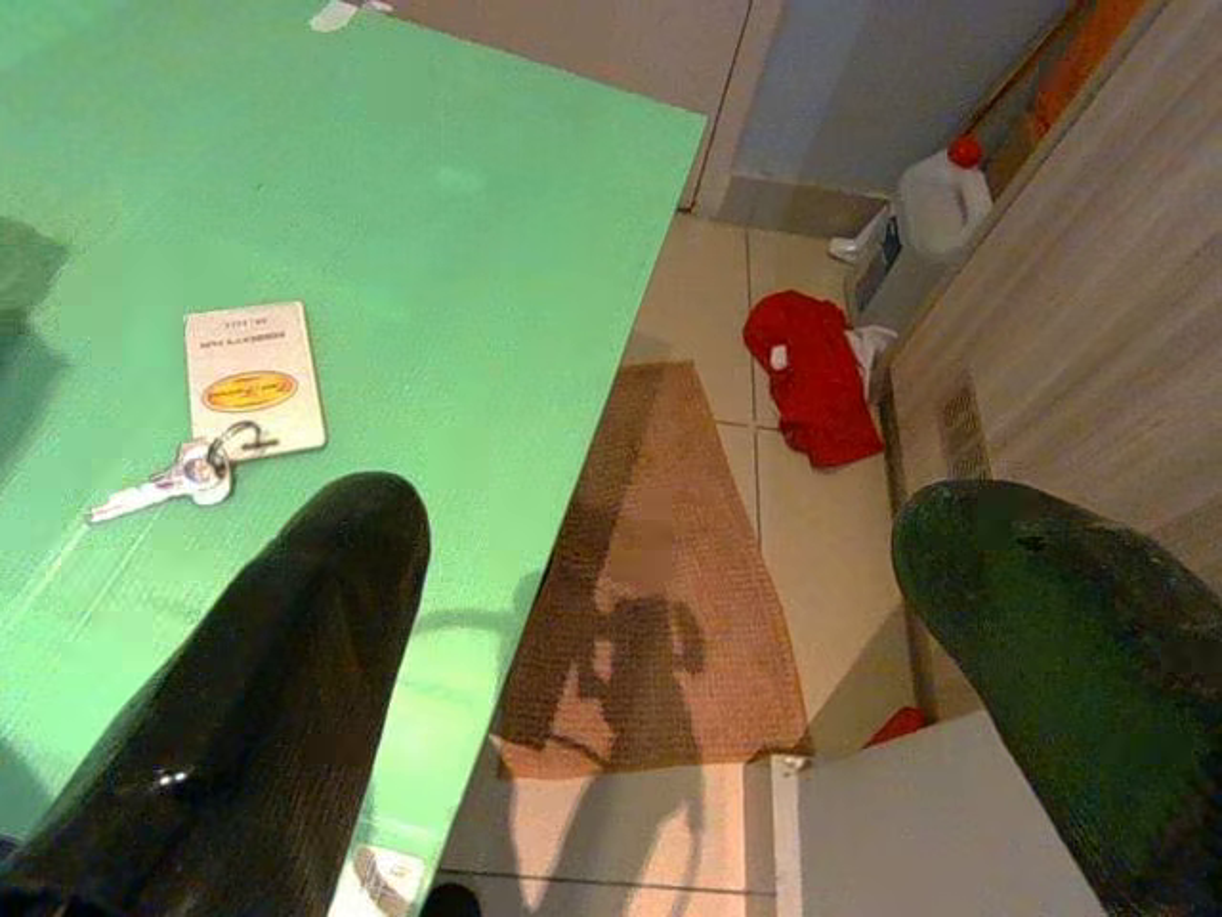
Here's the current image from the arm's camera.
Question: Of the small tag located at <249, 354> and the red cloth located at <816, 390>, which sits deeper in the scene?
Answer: The red cloth, by depth.

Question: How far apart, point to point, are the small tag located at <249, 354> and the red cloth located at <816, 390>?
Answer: Straight line: 75 centimeters.

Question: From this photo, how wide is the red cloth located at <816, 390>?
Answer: 11 centimeters or so.

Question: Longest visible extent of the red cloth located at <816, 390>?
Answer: around 24 centimeters

